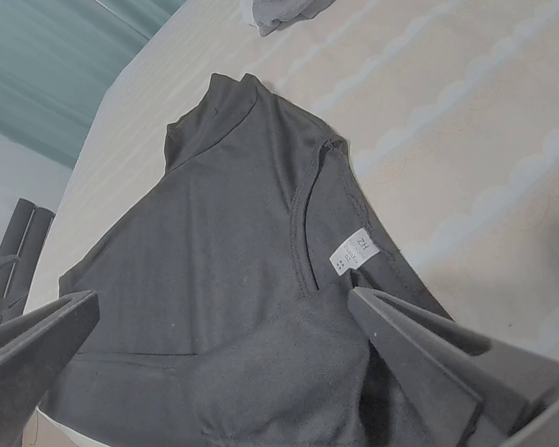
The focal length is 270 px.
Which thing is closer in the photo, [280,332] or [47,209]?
[280,332]

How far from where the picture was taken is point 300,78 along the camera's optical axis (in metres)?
0.270

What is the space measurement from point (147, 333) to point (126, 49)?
170.1cm

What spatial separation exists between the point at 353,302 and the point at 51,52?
2.071 metres

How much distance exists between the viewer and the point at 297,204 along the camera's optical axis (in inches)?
8.65

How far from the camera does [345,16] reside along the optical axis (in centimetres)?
25.8

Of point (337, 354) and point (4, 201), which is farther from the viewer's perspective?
point (4, 201)

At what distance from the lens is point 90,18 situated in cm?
101.2

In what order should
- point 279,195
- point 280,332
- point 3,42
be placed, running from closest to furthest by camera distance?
point 280,332 < point 279,195 < point 3,42

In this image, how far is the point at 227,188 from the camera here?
27.6cm

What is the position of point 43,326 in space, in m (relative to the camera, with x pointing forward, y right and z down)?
(0.057, -0.062, 0.033)

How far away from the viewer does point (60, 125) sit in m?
1.623

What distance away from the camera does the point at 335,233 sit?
0.642 ft

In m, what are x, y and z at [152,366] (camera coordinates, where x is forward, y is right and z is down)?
(0.246, -0.118, 0.149)

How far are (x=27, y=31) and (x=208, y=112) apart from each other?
71.41 inches

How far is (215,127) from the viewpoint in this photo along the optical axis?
32.1 centimetres

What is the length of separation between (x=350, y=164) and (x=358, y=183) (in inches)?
0.72

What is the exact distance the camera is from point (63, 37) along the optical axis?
104.7cm

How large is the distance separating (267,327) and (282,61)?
0.289 meters

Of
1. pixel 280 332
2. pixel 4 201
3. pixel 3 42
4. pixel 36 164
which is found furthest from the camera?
pixel 36 164

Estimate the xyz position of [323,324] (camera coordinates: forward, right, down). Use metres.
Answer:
(0.176, 0.029, 0.064)

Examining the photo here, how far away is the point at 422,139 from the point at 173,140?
0.323 meters

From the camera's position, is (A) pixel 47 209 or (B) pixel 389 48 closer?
(B) pixel 389 48
